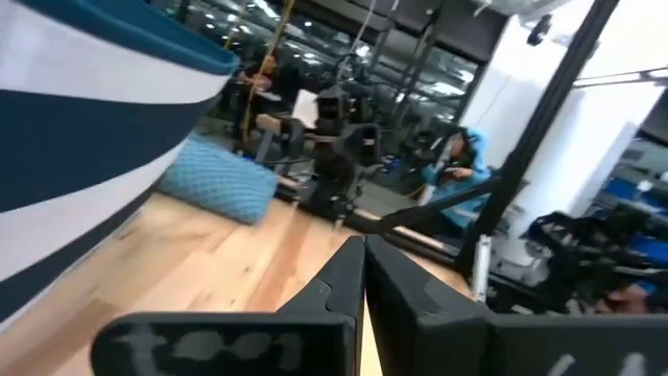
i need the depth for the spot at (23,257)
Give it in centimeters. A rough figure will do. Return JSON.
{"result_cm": 20}
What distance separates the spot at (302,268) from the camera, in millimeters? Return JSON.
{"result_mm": 527}
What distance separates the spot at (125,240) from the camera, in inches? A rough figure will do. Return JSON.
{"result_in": 16}
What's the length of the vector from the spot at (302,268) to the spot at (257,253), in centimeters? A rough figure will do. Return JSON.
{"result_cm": 7}
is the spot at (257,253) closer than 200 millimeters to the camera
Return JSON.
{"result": false}
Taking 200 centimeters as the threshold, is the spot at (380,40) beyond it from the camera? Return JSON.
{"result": true}
